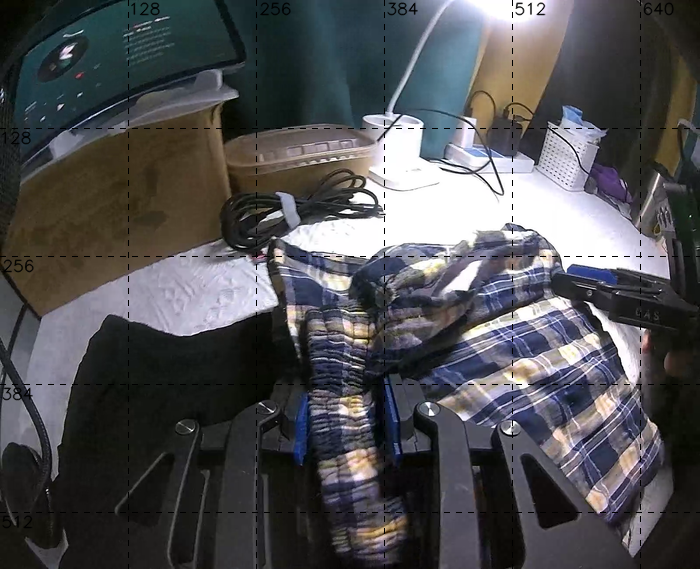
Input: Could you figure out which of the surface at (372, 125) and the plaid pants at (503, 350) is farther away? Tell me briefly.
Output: The farther one is the surface at (372, 125).
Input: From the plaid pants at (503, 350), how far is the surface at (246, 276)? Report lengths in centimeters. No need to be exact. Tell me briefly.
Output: I'd say 18 centimeters.
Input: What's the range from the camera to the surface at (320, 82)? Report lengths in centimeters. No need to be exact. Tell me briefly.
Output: Roughly 25 centimeters from the viewpoint.
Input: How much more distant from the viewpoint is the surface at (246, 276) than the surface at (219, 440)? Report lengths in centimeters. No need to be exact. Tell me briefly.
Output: Estimated 13 centimeters.
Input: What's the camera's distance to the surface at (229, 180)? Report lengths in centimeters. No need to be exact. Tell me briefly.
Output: The surface at (229, 180) sits about 20 centimeters away.
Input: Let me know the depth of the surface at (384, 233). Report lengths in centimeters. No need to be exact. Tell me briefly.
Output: Its depth is about 24 centimeters.
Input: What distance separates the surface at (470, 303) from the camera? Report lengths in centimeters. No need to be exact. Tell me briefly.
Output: It's about 12 centimeters away.
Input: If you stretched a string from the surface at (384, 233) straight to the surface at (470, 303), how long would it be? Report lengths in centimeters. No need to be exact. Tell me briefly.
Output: About 13 centimeters.
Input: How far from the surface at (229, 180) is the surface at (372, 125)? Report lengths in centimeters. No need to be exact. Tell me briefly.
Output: Close to 19 centimeters.
